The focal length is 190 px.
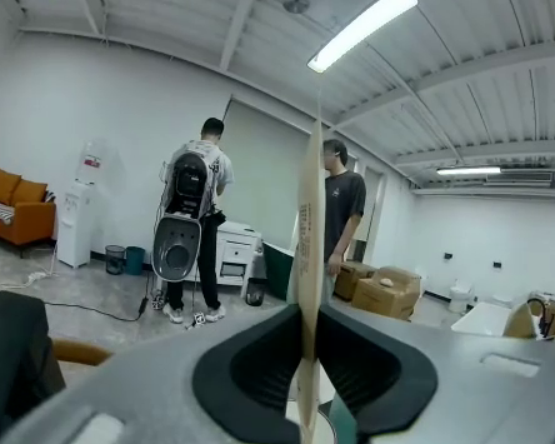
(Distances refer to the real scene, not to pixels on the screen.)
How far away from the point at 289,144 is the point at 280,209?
108.3cm

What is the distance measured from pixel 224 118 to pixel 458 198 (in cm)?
502.5

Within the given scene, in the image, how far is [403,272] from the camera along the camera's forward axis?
2249 mm

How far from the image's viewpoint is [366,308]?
2139 millimetres

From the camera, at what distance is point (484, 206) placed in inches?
100.30

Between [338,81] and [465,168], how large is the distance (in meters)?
2.64

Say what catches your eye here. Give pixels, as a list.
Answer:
- packet (309,259)

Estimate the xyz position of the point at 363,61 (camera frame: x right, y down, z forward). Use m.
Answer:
(0.893, -1.812, 1.569)

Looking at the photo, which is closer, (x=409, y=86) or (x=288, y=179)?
(x=409, y=86)

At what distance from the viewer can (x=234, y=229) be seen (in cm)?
210.4

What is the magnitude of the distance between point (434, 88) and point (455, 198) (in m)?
3.23

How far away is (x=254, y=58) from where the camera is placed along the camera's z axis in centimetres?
200.7

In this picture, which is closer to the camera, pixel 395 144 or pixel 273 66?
pixel 273 66

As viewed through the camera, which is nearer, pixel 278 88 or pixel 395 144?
pixel 278 88

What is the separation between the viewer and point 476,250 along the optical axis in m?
2.61

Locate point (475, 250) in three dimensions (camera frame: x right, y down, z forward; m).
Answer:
(4.071, 0.665, 2.634)

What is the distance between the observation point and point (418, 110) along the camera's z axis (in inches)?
75.95

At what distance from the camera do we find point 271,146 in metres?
2.85
